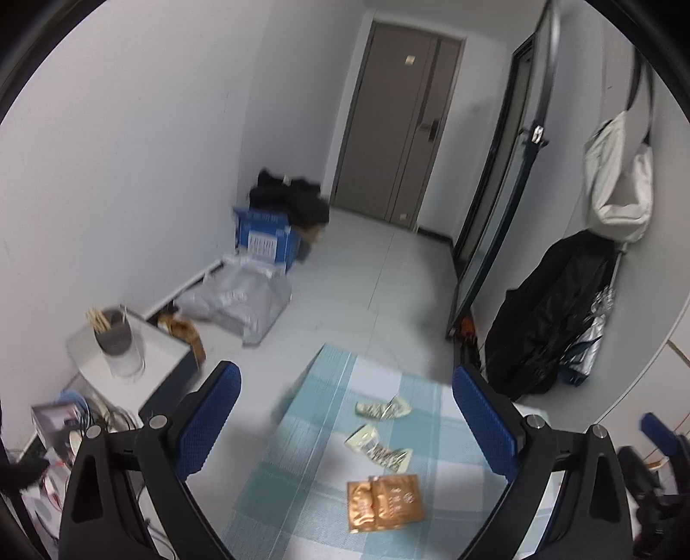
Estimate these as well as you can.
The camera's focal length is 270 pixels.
[request] Now determine: point 434,308 or the low white side table near 142,366, which is farther from the camera?
[reply] Point 434,308
[request] how far apart the orange foil wrapper near 385,503 and point 434,308
[reply] 1.22 m
[request] What's the distance between the low white side table near 142,366 and point 210,168?
[reply] 0.75 m
[request] How far is the black coat near 548,315 from me, looking through this camera?
[reply] 0.43 m
[request] How far from the grey plastic bag near 239,300 is the black coat near 548,315?
[reply] 0.90 m
[request] Which would the camera see as farther away: the orange foil wrapper near 385,503 or the grey plastic bag near 239,300?
[reply] The grey plastic bag
[request] What distance is there between the teal-and-white checked tablecloth near 311,500 and point 366,81?
[reply] 2.61 m
[request] For the log: distance between point 157,247 and the blue box near 265,241?
[reply] 0.55 m
